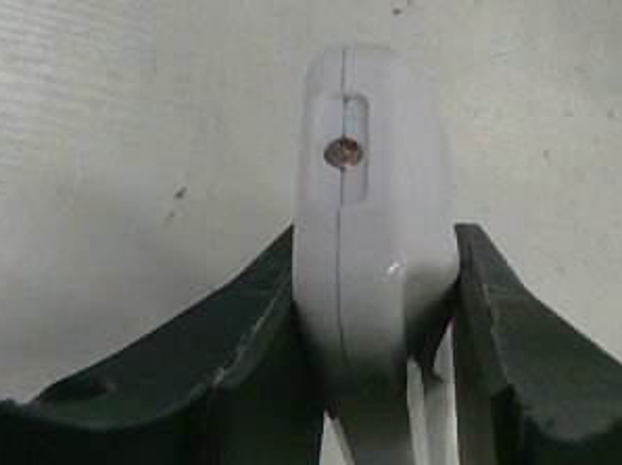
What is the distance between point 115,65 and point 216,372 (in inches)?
6.80

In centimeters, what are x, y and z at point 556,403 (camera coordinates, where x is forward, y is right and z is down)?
(7.1, 2.1, 1.5)

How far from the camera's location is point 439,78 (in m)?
0.287

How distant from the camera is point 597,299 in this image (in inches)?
12.78

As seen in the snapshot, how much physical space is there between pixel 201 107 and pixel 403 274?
16.0 cm

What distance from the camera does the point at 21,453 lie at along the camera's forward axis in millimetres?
45

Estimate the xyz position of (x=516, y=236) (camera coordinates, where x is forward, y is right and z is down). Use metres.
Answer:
(0.305, 0.078, 0.002)

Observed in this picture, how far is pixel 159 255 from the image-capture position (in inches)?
9.73

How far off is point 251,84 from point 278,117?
14 mm

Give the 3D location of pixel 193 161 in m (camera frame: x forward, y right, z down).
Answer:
(0.250, -0.034, -0.022)

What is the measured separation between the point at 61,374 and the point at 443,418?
12.7cm

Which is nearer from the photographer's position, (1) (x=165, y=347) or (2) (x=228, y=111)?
(1) (x=165, y=347)

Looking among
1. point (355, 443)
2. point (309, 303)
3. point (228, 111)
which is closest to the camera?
point (309, 303)

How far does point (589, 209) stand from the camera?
12.61 inches

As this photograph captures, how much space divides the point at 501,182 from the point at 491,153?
0.012 m

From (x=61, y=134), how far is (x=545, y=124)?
0.176m

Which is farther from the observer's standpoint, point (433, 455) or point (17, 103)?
point (17, 103)

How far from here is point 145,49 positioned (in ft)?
0.793

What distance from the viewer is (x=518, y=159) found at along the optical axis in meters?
0.304

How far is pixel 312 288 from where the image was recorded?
104mm

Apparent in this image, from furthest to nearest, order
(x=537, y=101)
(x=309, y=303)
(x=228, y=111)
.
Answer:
(x=537, y=101) → (x=228, y=111) → (x=309, y=303)

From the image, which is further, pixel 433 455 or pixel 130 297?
pixel 130 297

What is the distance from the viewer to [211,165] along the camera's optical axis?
0.252m
